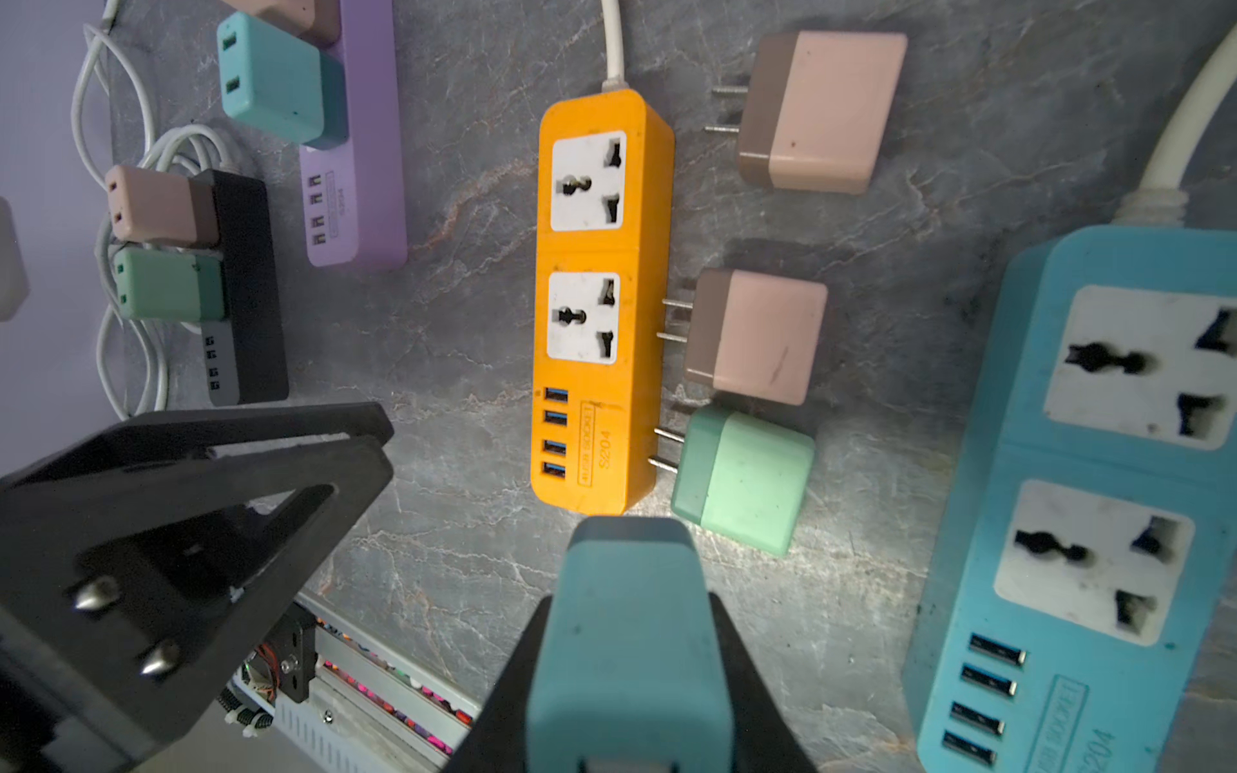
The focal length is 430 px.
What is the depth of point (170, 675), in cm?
11.3
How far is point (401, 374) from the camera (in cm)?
27.7
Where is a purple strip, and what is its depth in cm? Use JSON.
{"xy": [355, 168], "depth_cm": 23.7}
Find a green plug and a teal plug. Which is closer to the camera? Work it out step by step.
Green plug: at (739, 478), depth ≈ 15.9 cm
Teal plug: at (629, 636), depth ≈ 6.1 cm
Depths: 6.1 < 15.9
Closer to the camera: teal plug
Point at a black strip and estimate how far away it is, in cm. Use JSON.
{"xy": [247, 287], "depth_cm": 31.7}
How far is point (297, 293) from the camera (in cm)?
32.2
